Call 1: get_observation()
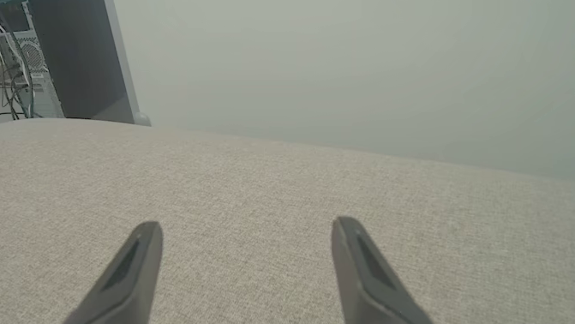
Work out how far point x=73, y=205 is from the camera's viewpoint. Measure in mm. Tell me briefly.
Along the camera's viewing axis, point x=73, y=205 is 296 millimeters out.

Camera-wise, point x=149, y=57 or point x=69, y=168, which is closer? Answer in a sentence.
For point x=149, y=57 versus point x=69, y=168, closer to the camera is point x=69, y=168.

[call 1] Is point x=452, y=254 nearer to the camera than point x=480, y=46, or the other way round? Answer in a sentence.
Between point x=480, y=46 and point x=452, y=254, the lens is nearest to point x=452, y=254.

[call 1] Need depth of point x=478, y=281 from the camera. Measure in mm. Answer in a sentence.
The distance between the camera and point x=478, y=281 comes out to 214 millimeters.

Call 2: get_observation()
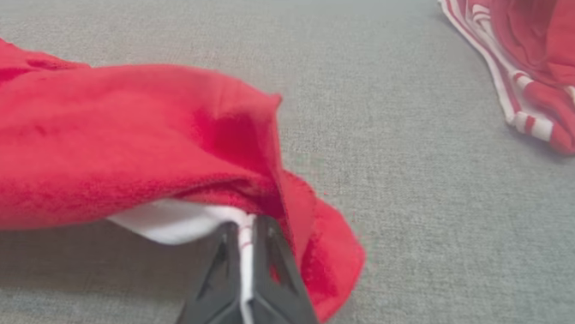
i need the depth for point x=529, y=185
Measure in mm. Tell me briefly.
The depth of point x=529, y=185 is 191 millimeters.

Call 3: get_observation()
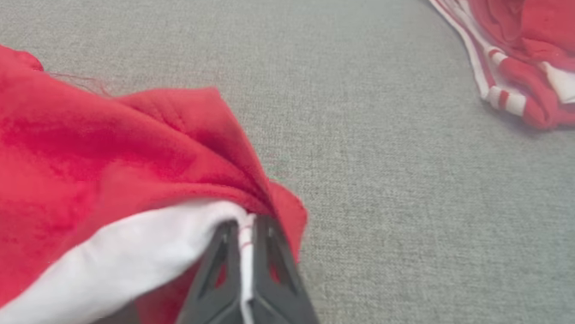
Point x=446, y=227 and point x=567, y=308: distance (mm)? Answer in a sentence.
The vector from point x=446, y=227 to point x=567, y=308 has a length of 45 millimeters.

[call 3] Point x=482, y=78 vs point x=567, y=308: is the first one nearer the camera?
no

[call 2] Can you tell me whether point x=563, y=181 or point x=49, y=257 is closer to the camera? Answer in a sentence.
For point x=563, y=181 versus point x=49, y=257, closer to the camera is point x=49, y=257.

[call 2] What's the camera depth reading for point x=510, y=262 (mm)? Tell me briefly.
Along the camera's viewing axis, point x=510, y=262 is 161 millimeters out.

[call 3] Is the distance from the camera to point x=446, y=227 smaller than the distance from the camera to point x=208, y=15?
yes

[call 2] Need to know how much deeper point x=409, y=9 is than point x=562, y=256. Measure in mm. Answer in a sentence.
Subtracting the depth of point x=562, y=256 from that of point x=409, y=9 gives 173 millimeters.

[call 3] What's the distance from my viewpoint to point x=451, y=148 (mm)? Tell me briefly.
The range from the camera to point x=451, y=148 is 192 millimeters.

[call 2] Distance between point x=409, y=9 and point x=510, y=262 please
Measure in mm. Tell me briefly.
Going straight from point x=409, y=9 to point x=510, y=262 covers 233 millimeters.

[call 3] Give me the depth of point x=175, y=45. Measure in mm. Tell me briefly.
In camera coordinates, point x=175, y=45 has a depth of 241 millimeters.

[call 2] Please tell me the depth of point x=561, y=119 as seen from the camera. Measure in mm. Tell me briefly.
The camera is separated from point x=561, y=119 by 203 millimeters.

